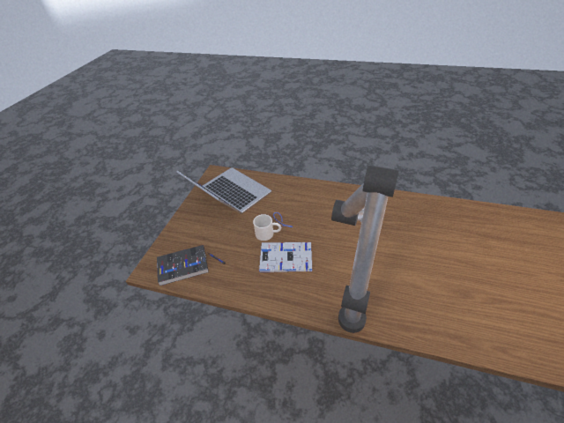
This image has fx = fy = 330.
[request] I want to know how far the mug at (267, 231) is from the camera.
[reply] Roughly 136 centimeters from the viewpoint.
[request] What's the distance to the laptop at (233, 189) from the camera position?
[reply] About 162 centimeters.
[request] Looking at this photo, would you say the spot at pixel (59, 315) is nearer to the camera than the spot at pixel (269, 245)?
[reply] Nope
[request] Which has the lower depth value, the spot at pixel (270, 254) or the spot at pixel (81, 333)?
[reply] the spot at pixel (270, 254)
